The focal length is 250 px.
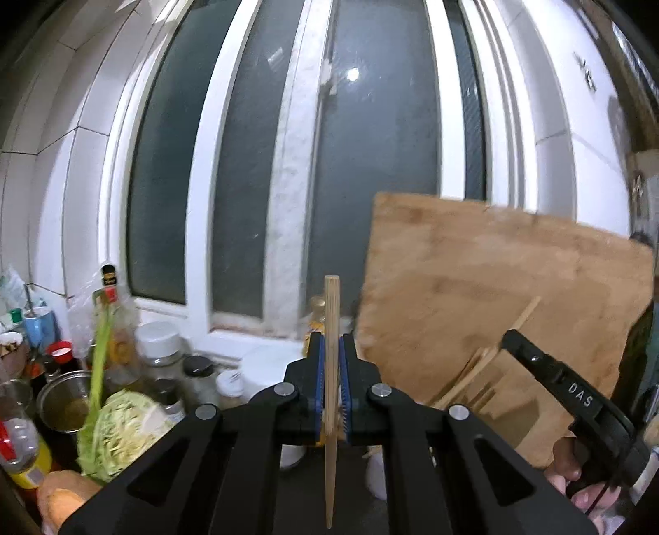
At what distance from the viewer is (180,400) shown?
296 millimetres

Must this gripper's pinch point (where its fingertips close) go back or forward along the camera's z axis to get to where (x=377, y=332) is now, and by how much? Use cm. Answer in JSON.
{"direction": "forward", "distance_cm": 20.4}

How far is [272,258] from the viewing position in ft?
1.22

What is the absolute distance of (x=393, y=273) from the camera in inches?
12.92

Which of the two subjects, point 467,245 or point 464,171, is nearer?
point 467,245

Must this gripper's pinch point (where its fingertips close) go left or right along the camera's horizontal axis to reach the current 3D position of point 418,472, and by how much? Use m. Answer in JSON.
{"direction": "right", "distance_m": 0.022}

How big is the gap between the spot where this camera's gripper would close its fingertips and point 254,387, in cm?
15.4

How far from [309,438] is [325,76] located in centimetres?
46.3

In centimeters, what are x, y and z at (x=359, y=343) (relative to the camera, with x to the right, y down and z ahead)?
(4.4, 9.6, 34.5)

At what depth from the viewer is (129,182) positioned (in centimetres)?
37.6

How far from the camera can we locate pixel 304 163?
34.2 centimetres

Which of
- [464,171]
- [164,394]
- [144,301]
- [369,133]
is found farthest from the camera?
[144,301]

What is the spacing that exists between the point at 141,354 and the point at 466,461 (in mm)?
408

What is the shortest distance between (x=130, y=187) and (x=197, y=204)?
0.23m

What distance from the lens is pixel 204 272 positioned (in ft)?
1.17

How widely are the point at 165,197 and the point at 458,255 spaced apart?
49.1cm

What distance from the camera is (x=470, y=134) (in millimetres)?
382

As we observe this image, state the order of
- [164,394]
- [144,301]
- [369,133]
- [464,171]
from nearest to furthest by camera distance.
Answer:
[164,394], [464,171], [369,133], [144,301]

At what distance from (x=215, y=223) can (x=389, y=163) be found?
0.28m

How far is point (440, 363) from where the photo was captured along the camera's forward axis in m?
0.30

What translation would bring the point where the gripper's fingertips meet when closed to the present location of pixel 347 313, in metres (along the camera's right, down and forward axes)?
(0.030, 0.025, 0.262)

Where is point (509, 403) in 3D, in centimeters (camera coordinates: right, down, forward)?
(25.3, 17.8, 25.0)

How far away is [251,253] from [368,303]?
18.9 cm

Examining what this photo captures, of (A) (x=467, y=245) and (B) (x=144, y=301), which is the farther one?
(B) (x=144, y=301)

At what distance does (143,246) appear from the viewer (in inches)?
15.89

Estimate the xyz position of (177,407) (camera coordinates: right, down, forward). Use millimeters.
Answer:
(-219, 194, 284)

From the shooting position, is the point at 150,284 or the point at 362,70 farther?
the point at 150,284
